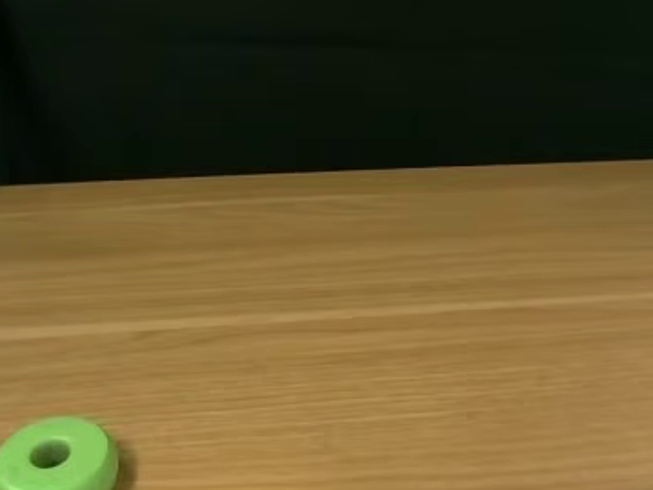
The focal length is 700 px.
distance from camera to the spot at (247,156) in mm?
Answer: The scene depth at the spot at (247,156) is 712 millimeters.
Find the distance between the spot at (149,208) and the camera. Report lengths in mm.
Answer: Looking through the camera, the spot at (149,208) is about 550 millimeters away.
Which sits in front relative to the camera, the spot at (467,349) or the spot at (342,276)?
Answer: Between the spot at (467,349) and the spot at (342,276), the lens is nearest to the spot at (467,349).
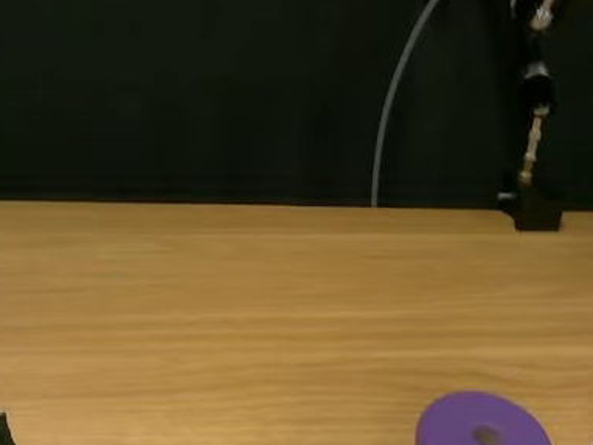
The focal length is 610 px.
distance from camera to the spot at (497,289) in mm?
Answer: The scene depth at the spot at (497,289) is 513 millimeters.
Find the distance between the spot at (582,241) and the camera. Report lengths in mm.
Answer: Looking through the camera, the spot at (582,241) is about 598 millimeters away.
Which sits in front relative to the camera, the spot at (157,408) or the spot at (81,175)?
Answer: Between the spot at (157,408) and the spot at (81,175), the lens is nearest to the spot at (157,408).
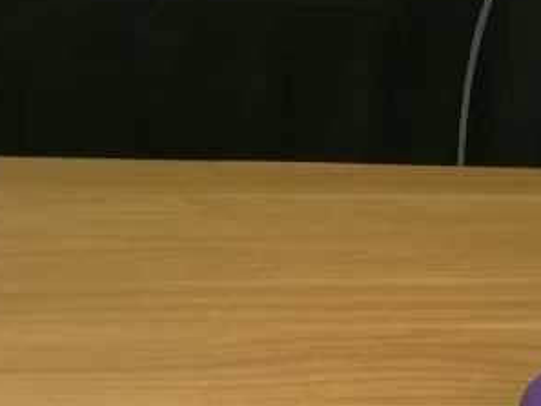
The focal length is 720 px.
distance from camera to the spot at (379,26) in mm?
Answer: The scene depth at the spot at (379,26) is 643 millimeters.
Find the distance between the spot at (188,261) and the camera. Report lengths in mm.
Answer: Looking through the camera, the spot at (188,261) is about 468 millimeters away.
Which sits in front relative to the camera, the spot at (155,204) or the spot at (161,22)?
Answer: Between the spot at (155,204) and the spot at (161,22), the lens is nearest to the spot at (155,204).
